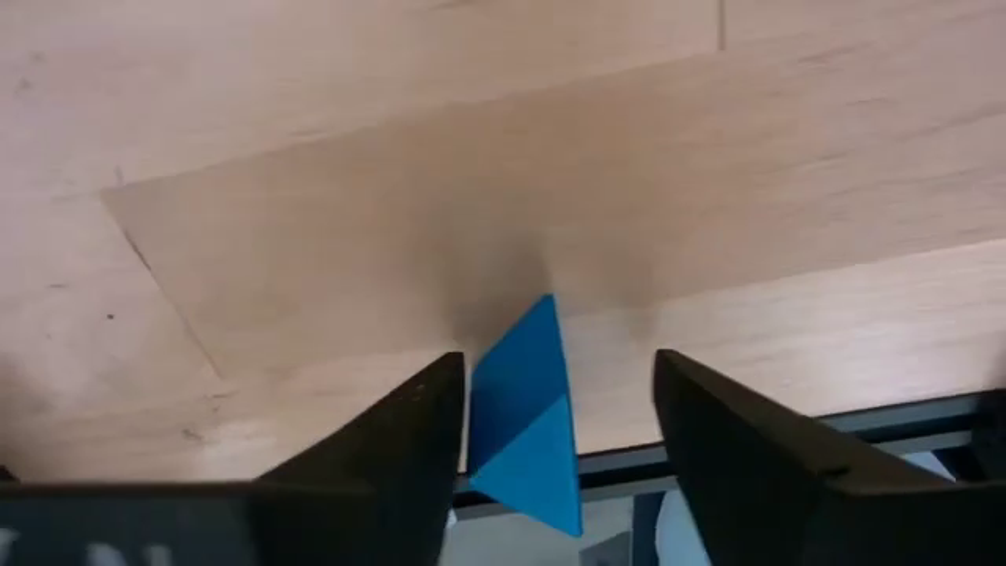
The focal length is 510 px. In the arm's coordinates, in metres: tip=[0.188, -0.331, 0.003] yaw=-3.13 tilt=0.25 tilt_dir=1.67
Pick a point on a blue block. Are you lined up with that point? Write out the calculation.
Blue block: at (527, 417)
Going straight down, the gripper lands at: (554, 376)
Gap right in the picture ≈ -0.007 m
Gap up in the picture ≈ 0.008 m (measured in the arm's xy plane; from this camera angle, the point appears below the landing spot)
Picture right, in the arm's axes = (cos(yaw), sin(yaw)) = (cos(-3.13), sin(-3.13)) = (-1.000, -0.012)
Picture up, in the arm's axes = (-sin(yaw), cos(yaw)) = (0.012, -1.000)
Move = gap right × picture right + gap up × picture up = -0.007 × (-1.000, -0.012) + 0.008 × (0.012, -1.000) = (0.007, -0.008) m
Target = tip + move = (0.188, -0.331) + (0.007, -0.008) = (0.195, -0.339) m
Length of the move = √(0.007² + (-0.008)²) = 0.011 m
Lined up (within 0.02 m)? 0.011 < 0.02, so yes
